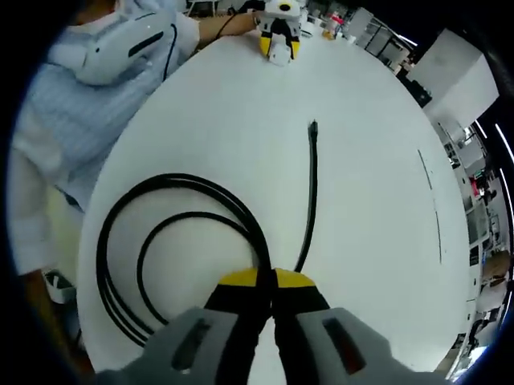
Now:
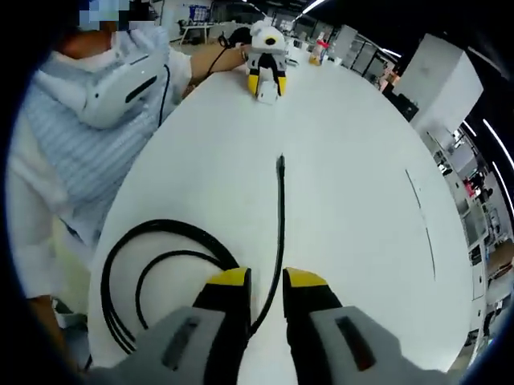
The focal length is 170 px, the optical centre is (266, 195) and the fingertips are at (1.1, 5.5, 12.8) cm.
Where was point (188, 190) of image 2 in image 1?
[194, 146]
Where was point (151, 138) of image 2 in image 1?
[154, 92]
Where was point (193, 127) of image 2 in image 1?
[200, 80]
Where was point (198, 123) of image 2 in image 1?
[206, 78]
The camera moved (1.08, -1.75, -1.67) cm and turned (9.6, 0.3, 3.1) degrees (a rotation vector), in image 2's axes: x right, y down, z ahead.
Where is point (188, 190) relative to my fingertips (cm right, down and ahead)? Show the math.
Match in image 1: (194, 146)
Lens distortion: too large to triangulate
Depth by eye ≈ 18.2 cm
Right of the camera ≈ -9.0 cm
Down from the camera ≈ -0.6 cm
From the fingertips = (right, down, depth) − fingertips = (-9.0, -0.6, 18.2) − (1.1, 5.5, 12.8) = (-10.1, -6.1, 5.4) cm
Between the fingers? no
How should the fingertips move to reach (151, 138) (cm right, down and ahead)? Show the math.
Match in image 1: (154, 92)
Lens distortion: too large to triangulate
Depth by eye ≈ 20.9 cm
Right of the camera ≈ -17.9 cm
Down from the camera ≈ -9.0 cm
From the fingertips = (right, down, depth) − fingertips = (-17.9, -9.0, 20.9) − (1.1, 5.5, 12.8) = (-19.0, -14.5, 8.1) cm
Between the fingers? no
